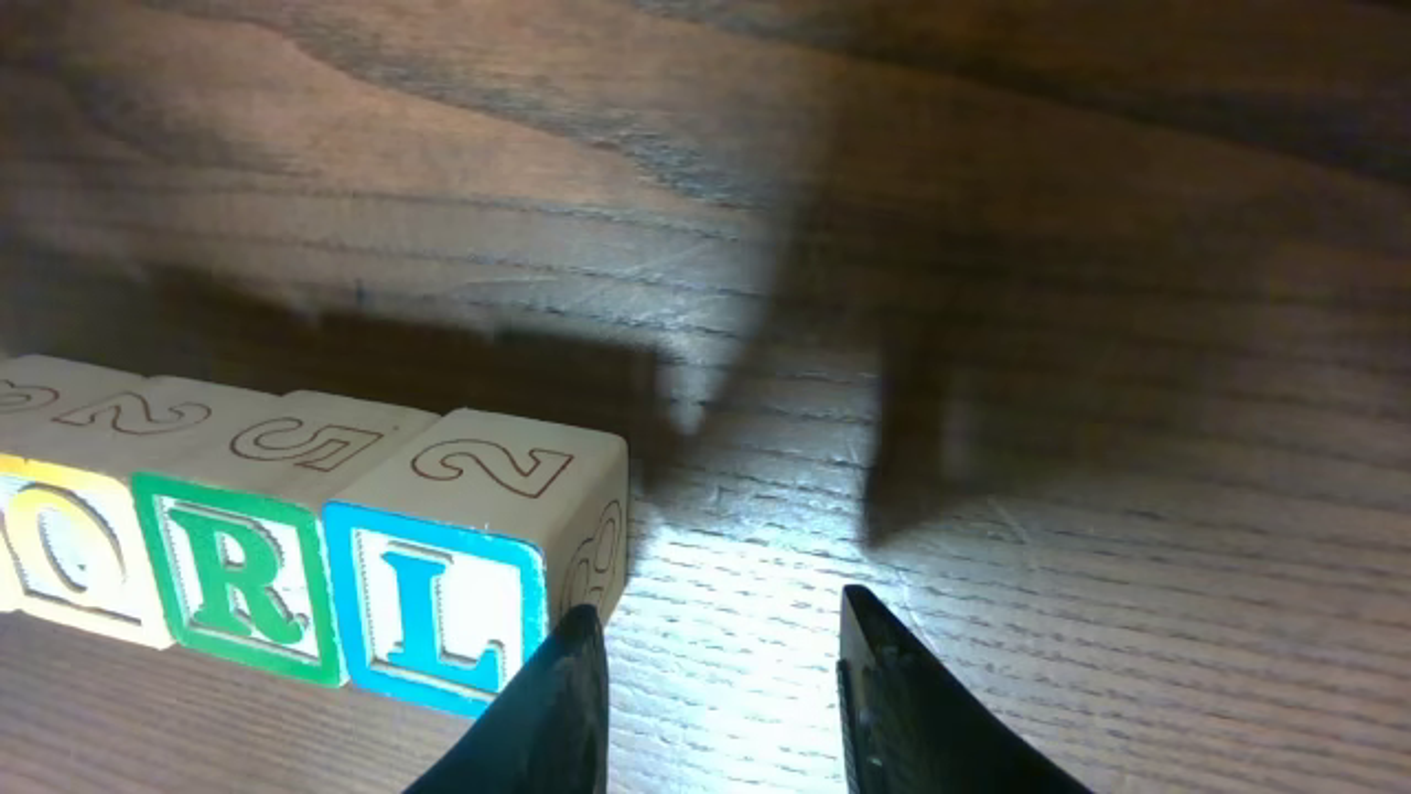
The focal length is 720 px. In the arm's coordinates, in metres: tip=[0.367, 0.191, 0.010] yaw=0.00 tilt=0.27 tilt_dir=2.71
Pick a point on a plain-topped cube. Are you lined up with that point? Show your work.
Plain-topped cube: pixel (477, 528)
Going straight down, the gripper lands at: (727, 576)
Gap right in the image ≈ -0.024 m
Gap up in the image ≈ 0.021 m
Image right, in the arm's axes = (cos(yaw), sin(yaw)) = (cos(0.00), sin(0.00)) = (1.000, 0.000)
Image up, in the arm's axes = (-sin(yaw), cos(yaw)) = (0.000, 1.000)
Move = gap right · image right + gap up · image up = -0.024 · (1.000, 0.000) + 0.021 · (0.000, 1.000) = (-0.024, 0.021) m
New position = tip + move = (0.367, 0.191) + (-0.024, 0.021) = (0.343, 0.212) m
Distance to move = √((-0.024)² + 0.021²) = 0.032 m
Lined up (within 0.02 m)? 0.032 ≥ 0.02, so no
